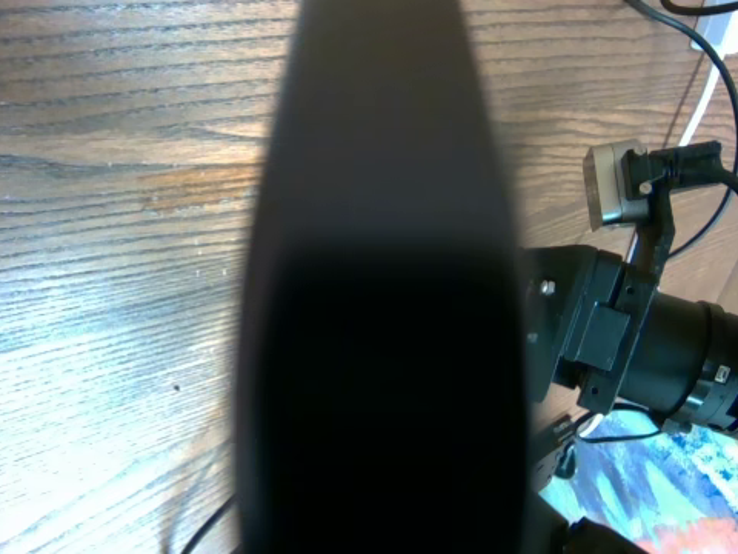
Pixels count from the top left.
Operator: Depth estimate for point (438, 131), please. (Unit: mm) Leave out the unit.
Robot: 274
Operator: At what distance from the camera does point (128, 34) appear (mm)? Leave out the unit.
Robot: 167
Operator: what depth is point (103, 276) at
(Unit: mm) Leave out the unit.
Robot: 197
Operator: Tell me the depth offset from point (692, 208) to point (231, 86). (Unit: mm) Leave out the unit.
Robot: -369
